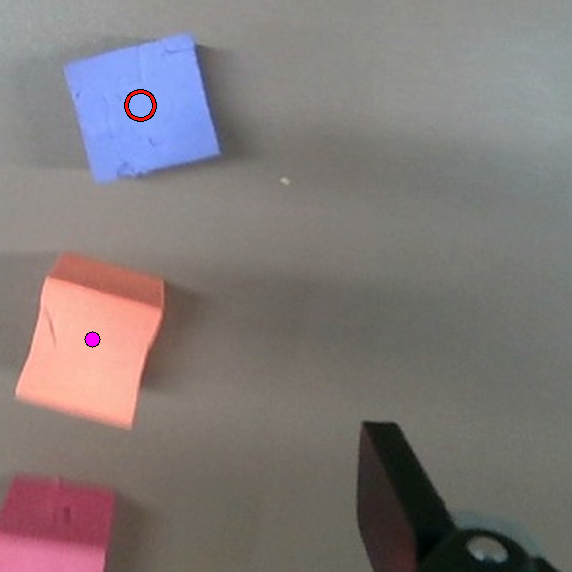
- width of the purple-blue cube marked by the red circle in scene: 6.2 cm.
